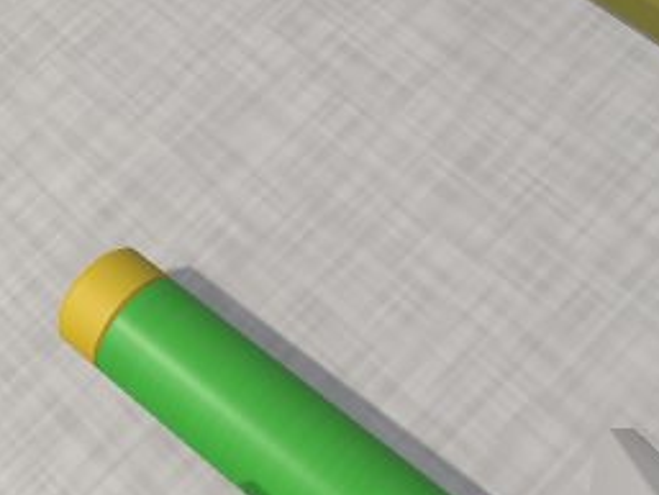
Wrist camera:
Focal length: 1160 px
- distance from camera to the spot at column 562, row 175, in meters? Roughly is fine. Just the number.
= 0.20
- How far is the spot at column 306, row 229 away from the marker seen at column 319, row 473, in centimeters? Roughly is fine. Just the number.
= 5
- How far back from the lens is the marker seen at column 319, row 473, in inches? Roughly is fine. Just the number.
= 6
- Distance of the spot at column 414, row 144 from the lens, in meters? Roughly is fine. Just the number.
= 0.20
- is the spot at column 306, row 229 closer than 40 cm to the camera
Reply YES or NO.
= YES.
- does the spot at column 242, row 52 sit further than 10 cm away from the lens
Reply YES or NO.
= YES.
